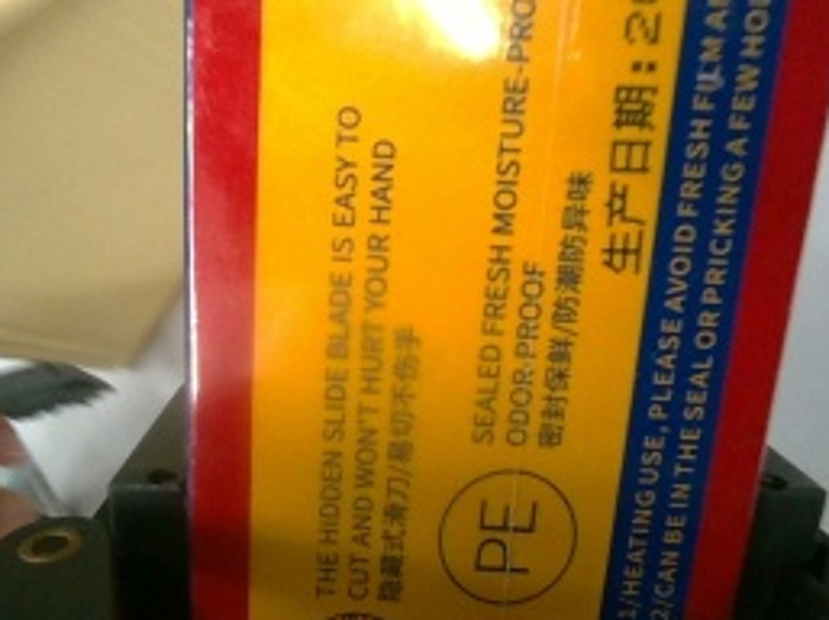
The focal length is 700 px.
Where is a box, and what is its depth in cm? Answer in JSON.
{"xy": [504, 175], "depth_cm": 6.0}
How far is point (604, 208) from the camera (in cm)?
6.0
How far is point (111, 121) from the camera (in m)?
0.277
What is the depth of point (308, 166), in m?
0.060
